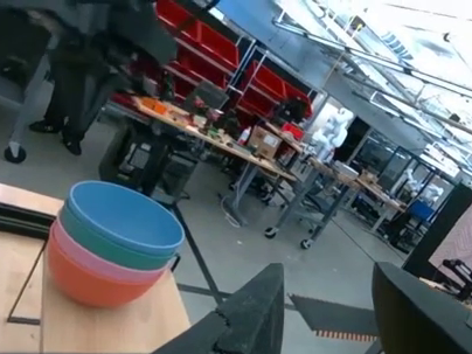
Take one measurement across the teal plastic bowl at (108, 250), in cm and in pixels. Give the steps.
Physical size ≈ 13.4 cm
Opposite edges: (60, 222), (164, 265)
Size in the image = √((164 - 60)² + (265 - 222)²) = 113 px
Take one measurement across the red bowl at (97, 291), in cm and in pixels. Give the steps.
Physical size ≈ 12.4 cm
Opposite edges: (47, 262), (136, 298)
Size in the image = √((136 - 47)² + (298 - 262)²) = 96 px
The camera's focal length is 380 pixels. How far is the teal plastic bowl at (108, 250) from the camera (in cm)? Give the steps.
Distance from the camera = focal length × physical size / size in the image = 380 × 13.4 / 113 = 45.1 cm
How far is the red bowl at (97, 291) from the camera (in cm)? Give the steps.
Distance from the camera = focal length × physical size / size in the image = 380 × 12.4 / 96 = 49.1 cm
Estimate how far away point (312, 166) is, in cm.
385.8
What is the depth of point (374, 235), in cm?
581.9
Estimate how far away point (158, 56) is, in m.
0.406
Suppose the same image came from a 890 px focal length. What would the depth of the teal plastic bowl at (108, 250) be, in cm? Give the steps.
Distance from the camera = focal length × physical size / size in the image = 890 × 13.4 / 113 = 105.5 cm
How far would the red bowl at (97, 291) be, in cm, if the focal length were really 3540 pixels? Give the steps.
Distance from the camera = focal length × physical size / size in the image = 3540 × 12.4 / 96 = 457.2 cm
